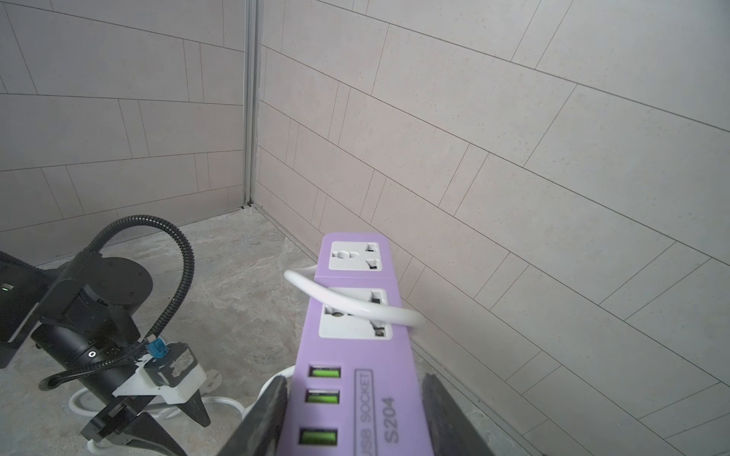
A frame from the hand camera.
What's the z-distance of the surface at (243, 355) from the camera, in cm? approx. 54.1 centimetres
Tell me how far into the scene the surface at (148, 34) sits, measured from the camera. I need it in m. approx. 0.571 metres
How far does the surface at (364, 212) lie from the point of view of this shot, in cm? approx. 66.3 centimetres
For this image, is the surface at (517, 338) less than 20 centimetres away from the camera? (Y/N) N
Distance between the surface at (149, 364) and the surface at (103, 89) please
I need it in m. approx. 0.632 metres
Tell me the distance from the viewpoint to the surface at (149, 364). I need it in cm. approx. 25.2 centimetres
